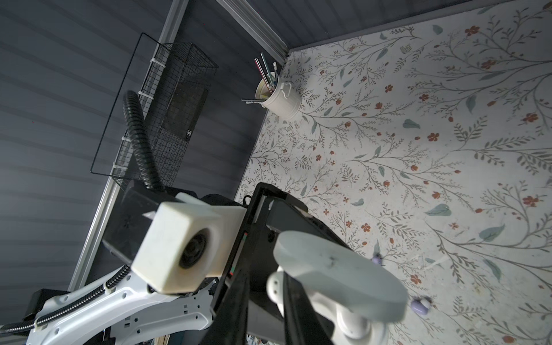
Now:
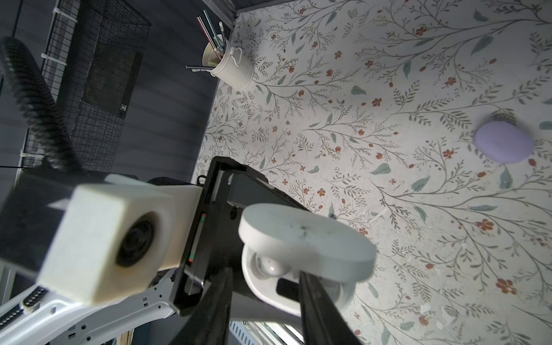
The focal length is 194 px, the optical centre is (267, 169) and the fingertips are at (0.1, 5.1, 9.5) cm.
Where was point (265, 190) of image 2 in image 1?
[301, 219]
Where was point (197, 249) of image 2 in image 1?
[238, 263]
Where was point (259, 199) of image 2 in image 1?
[294, 227]
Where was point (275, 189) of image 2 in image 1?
[313, 219]
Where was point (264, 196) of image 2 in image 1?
[299, 225]
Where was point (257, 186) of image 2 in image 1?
[294, 214]
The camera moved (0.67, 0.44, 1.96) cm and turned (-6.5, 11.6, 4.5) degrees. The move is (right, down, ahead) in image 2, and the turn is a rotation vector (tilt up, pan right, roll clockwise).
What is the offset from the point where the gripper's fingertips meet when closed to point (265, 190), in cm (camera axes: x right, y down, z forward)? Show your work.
In image 1: (301, 219)
Lens distortion: small
Without the rotation = (301, 219) rotated by (6.5, -11.6, -4.5) degrees = (264, 194)
Parallax in y = 194 - 190 = 4 px, too small to triangulate
Estimated depth ≈ 12.1 cm
Right of the camera = (x - centre x) · depth / focal length = (265 - 267) · 12.1 / 194 = -0.1 cm
Down from the camera = (y - centre y) · depth / focal length = (190 - 169) · 12.1 / 194 = 1.3 cm
From the fingertips = (right, down, depth) - fingertips = (-0.1, 1.3, 12.1) - (0.1, 5.1, 9.5) = (-0.2, -3.8, 2.6) cm
Between the fingers? no
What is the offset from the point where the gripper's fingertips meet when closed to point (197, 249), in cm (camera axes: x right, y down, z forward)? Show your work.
In image 1: (238, 263)
Lens distortion: small
Without the rotation = (238, 263) rotated by (6.5, -11.6, -4.5) degrees = (205, 244)
Parallax in x = 205 - 197 = 8 px, too small to triangulate
Estimated depth ≈ 12.6 cm
Right of the camera ≈ -4.5 cm
Down from the camera ≈ 4.8 cm
From the fingertips = (right, down, depth) - fingertips = (-4.5, 4.8, 12.6) - (0.1, 5.1, 9.5) = (-4.6, -0.3, 3.1) cm
Between the fingers? no
